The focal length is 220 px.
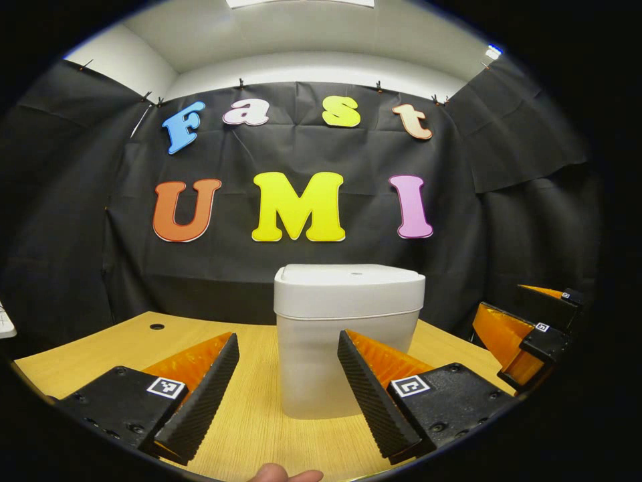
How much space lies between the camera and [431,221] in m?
0.787

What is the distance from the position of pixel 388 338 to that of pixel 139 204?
0.941 m

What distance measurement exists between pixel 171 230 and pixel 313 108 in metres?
0.859

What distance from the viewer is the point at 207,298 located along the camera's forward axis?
0.643 m

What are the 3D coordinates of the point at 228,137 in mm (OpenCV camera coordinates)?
(-375, -506, 748)

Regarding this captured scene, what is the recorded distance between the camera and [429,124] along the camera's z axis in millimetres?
848

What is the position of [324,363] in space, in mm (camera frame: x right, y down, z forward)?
(8, 158, 208)

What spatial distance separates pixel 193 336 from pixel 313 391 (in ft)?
1.539

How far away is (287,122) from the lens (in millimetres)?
794

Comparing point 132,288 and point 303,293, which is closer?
point 303,293

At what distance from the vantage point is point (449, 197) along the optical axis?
80.3 cm

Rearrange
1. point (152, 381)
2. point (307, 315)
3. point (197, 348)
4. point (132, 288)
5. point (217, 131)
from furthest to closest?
1. point (217, 131)
2. point (132, 288)
3. point (307, 315)
4. point (197, 348)
5. point (152, 381)

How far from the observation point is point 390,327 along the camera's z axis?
8.46 inches

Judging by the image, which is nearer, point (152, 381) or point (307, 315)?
point (152, 381)

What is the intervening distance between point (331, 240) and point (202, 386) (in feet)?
2.283

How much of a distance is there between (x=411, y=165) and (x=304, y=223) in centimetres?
54.4

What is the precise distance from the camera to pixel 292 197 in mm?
748

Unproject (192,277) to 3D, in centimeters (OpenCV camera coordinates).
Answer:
(-44.4, 14.5, 64.1)

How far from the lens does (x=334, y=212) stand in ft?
2.500

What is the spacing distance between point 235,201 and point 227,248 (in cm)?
19.5

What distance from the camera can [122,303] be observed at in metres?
0.552

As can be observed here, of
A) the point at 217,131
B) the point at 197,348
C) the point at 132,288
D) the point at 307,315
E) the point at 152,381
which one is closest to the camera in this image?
the point at 152,381

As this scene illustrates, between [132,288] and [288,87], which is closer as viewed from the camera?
[132,288]
